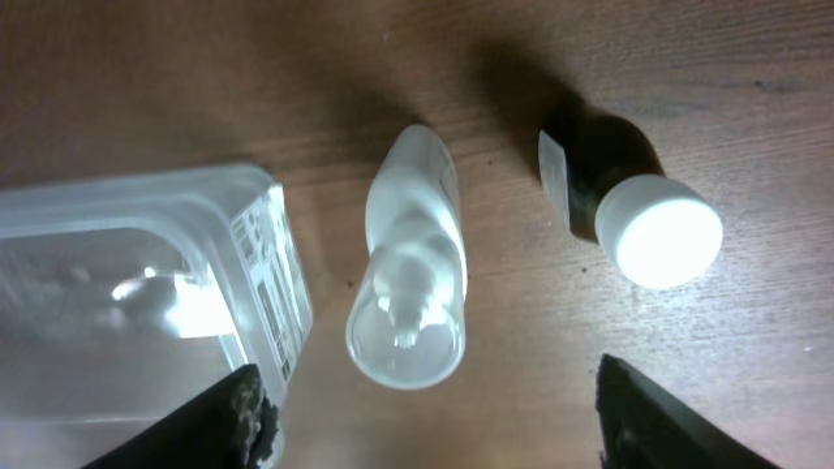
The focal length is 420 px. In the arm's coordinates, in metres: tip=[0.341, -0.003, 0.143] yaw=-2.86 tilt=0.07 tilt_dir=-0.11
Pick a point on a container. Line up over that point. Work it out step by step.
Container: at (407, 331)
Where the gripper would land: (421, 306)
Offset right in the image ≈ -0.004 m
Offset up in the image ≈ -0.006 m
Image right, in the arm's axes = (cos(yaw), sin(yaw)) = (cos(-2.86), sin(-2.86)) = (-0.961, -0.278)
Image up, in the arm's axes = (-sin(yaw), cos(yaw)) = (0.278, -0.961)
Move = offset right × image right + offset up × image up = -0.004 × (-0.961, -0.278) + (-0.006) × (0.278, -0.961) = (0.002, 0.007) m
New position = tip + move = (0.341, -0.003) + (0.002, 0.007) = (0.343, 0.004) m
Distance to move = √(0.002² + 0.007²) = 0.007 m
Lined up before the move (within 0.02 m)? 0.007 < 0.02, so yes
